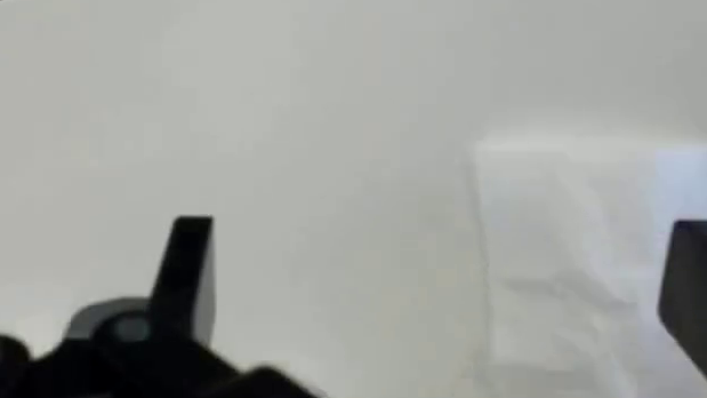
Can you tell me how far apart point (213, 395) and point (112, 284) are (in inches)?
12.35

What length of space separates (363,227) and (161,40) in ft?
0.405

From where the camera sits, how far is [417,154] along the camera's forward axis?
1.220 ft

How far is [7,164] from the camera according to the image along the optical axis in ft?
1.253

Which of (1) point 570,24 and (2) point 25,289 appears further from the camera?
(2) point 25,289

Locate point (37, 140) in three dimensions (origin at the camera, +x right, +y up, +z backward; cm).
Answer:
(-14.8, 2.7, -37.9)

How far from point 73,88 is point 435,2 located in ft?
0.548

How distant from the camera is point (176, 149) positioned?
376 millimetres

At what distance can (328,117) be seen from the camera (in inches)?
14.57

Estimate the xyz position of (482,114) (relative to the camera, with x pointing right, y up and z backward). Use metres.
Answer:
(0.055, 0.037, -0.367)

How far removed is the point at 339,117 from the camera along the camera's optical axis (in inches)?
14.56

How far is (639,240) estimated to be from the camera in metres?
0.372

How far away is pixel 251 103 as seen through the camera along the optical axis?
1.214 ft

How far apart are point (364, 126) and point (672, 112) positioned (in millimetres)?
128

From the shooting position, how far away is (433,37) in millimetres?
360

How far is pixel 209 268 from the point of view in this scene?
0.146m

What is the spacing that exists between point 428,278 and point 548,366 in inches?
2.55

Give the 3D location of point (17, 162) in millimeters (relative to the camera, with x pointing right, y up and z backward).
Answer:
(-158, 17, -382)
